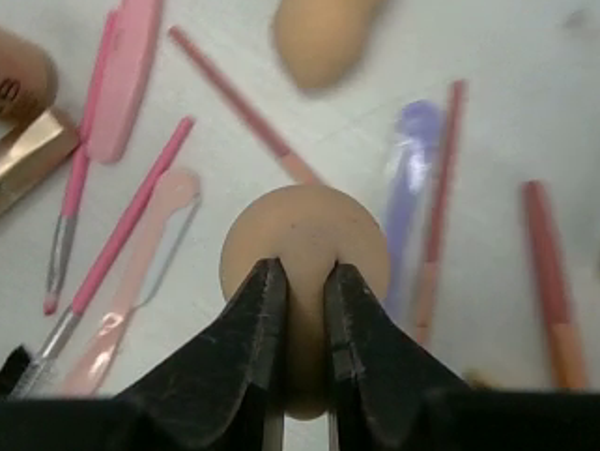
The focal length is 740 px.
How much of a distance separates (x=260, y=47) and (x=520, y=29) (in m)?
0.10

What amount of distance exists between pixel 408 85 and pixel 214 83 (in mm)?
73

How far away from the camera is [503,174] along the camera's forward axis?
0.27 meters

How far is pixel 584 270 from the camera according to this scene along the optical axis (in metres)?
0.26

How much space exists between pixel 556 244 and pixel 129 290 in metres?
0.16

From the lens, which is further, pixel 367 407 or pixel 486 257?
pixel 486 257

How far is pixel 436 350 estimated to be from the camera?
10.62 inches

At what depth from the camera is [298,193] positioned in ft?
0.52

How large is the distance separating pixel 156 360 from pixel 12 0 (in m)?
0.15

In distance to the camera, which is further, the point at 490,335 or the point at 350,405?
the point at 490,335

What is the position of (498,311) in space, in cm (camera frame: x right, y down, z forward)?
(7.1, 3.1, 26.7)

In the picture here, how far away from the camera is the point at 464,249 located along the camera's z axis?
0.27 m

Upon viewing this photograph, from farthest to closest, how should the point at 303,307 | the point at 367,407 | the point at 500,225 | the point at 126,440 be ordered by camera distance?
the point at 500,225 → the point at 303,307 → the point at 367,407 → the point at 126,440

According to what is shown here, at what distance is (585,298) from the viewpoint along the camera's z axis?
264 mm

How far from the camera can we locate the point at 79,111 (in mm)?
282

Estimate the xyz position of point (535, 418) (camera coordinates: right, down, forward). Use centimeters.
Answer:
(1.1, 0.9, 3.3)

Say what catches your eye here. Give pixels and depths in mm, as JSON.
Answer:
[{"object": "beige sponge", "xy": [303, 262], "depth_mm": 136}]

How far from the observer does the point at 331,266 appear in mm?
138
